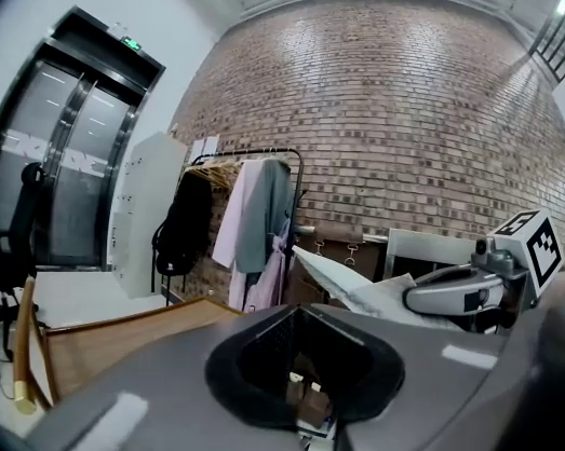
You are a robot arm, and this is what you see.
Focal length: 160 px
How much further away from here is the spot at <435, 230> than the slipper at <350, 284>?
Options: 27 centimeters | 55 centimeters
=> 55 centimeters
What's the length of the vector from the spot at <175, 331> to the slipper at <350, 284>?
Options: 27 centimeters | 55 centimeters
=> 55 centimeters
Which one is closer up, the spot at <175, 331> or the spot at <333, 284>?
Options: the spot at <333, 284> | the spot at <175, 331>
=> the spot at <333, 284>
How far from the spot at <242, 176> is the spot at <435, 230>?
Options: 112 centimeters | 381 centimeters | 207 centimeters
=> 112 centimeters
From the spot at <408, 301>, how far is the spot at <333, 284>?
Options: 9 centimeters | 20 centimeters | 43 centimeters | 94 centimeters
=> 9 centimeters
